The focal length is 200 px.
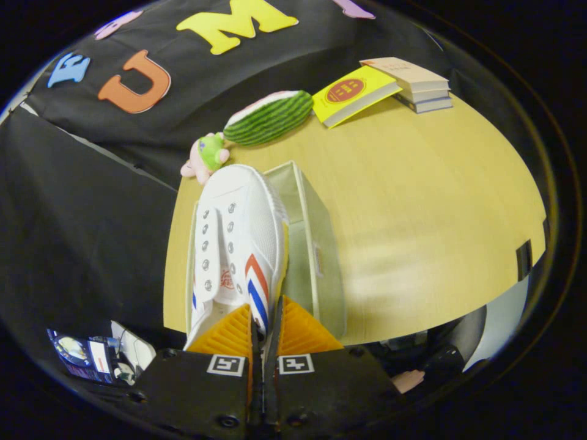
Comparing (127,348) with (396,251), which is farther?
(127,348)

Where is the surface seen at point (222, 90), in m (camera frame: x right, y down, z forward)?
(-0.251, -0.592, 0.590)

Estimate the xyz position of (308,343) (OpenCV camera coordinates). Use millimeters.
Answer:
(10, 72, 84)

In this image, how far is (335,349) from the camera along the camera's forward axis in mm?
78

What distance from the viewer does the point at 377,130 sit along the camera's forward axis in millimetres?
442

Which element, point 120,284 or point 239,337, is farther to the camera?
point 120,284

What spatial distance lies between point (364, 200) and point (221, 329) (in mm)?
364

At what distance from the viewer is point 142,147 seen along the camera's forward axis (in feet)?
2.397

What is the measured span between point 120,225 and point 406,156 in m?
1.144

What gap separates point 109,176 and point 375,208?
1.096 m

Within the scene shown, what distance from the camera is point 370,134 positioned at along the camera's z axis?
1.460 feet

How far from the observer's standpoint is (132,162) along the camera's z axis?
0.787 meters

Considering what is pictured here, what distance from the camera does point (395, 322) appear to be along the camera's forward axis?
26.0 centimetres

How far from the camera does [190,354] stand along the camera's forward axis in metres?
0.060

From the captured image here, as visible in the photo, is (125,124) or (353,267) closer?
(353,267)

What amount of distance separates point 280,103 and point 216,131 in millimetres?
437

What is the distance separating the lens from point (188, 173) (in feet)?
2.233

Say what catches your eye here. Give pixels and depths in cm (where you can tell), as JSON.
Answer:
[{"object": "wooden table", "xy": [418, 214], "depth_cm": 32.4}, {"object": "watermelon plush", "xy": [268, 117], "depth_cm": 48.4}, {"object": "open storage box", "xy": [317, 245]}]
